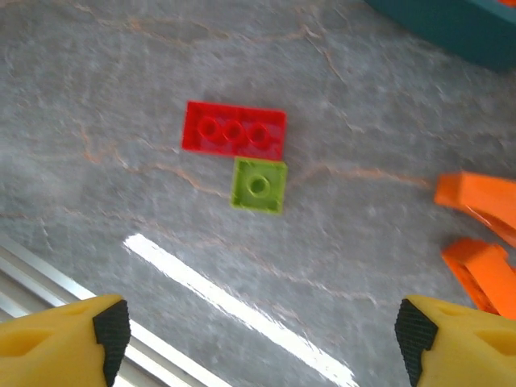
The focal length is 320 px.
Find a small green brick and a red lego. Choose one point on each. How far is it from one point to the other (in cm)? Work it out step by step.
Small green brick: at (259, 179), depth ≈ 19.9 cm
Red lego: at (219, 129), depth ≈ 20.1 cm
Difference in the image plane ≈ 4.1 cm
Depth difference = 20.1 − 19.9 = 0.2 cm
Total distance = √(difference in the image plane² + depth difference²) = √(4.1² + 0.2²) = 4.1 cm
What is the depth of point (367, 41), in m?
0.212
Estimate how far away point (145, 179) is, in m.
0.227
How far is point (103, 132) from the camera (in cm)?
23.0
